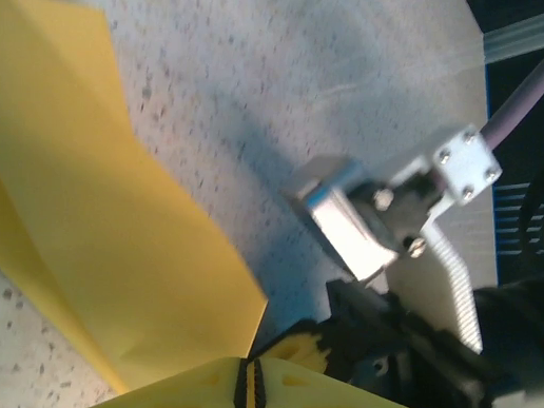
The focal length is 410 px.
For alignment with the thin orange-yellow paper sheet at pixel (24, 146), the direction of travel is left.
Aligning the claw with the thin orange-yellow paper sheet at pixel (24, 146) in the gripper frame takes 6.6 cm to the left and 4.0 cm up.
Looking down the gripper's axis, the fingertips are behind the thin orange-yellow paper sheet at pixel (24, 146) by 4.7 cm.
